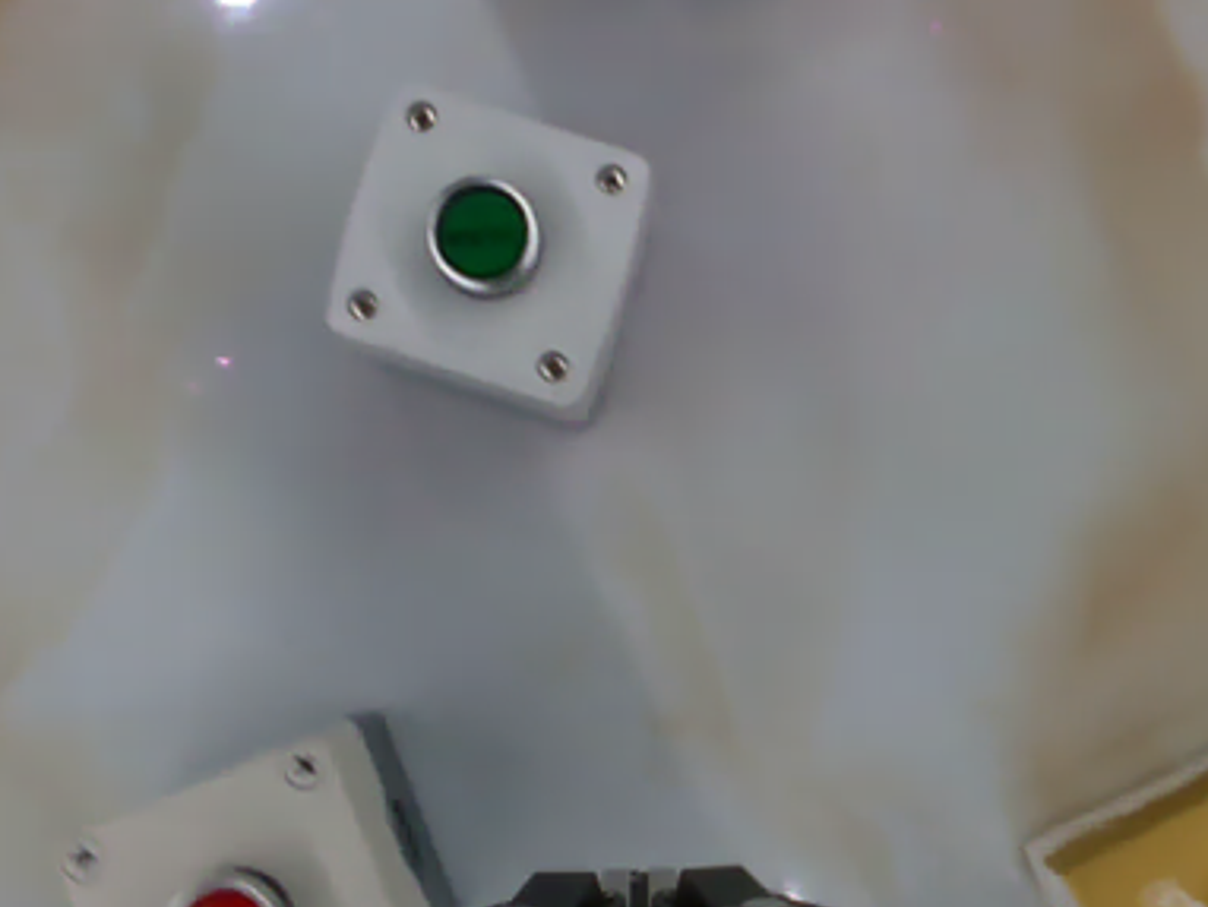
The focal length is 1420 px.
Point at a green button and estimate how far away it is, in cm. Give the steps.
Pixel: (482, 235)
Endpoints: (483, 181), (483, 292)
Apparent size = 292 - 181 = 111 px
True size ~ 2.8 cm
Depth = focal length * true size / apparent size = 1420 * 2.8 / 111 = 35.8 cm
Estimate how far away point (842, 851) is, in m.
0.446
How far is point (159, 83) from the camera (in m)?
0.455
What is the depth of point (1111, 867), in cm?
39.5
